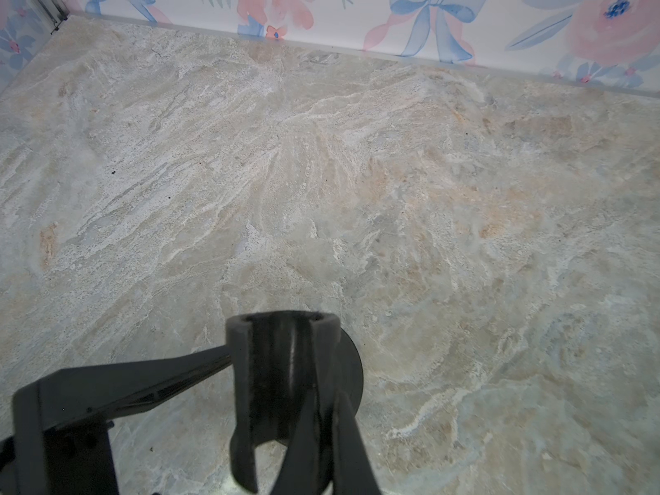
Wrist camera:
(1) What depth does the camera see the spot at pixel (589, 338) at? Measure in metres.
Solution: 0.311 metres.
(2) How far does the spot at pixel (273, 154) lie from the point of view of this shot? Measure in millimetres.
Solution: 397 millimetres.
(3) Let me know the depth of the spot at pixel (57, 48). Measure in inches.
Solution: 18.6 inches.
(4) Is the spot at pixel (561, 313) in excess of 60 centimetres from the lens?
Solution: Nope.
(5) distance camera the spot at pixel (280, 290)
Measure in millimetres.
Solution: 320 millimetres.
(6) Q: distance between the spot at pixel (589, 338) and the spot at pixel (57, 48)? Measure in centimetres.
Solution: 87.8 centimetres.
